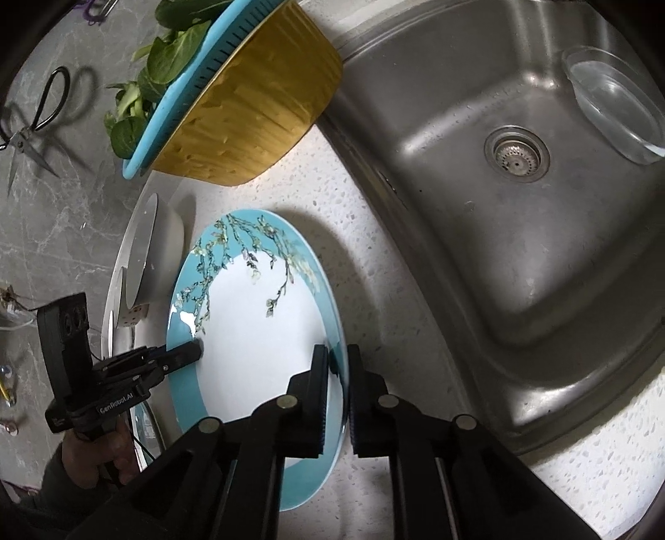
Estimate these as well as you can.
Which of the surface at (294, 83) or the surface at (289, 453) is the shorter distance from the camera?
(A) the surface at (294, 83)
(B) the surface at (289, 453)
(B) the surface at (289, 453)
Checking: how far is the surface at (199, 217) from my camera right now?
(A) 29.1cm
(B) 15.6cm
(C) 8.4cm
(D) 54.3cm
(A) 29.1cm
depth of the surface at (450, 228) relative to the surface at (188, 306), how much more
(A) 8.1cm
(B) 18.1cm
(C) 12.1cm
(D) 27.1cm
(C) 12.1cm
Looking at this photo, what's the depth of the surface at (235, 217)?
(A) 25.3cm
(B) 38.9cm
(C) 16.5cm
(C) 16.5cm
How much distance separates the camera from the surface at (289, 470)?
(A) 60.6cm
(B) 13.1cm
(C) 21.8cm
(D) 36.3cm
(B) 13.1cm
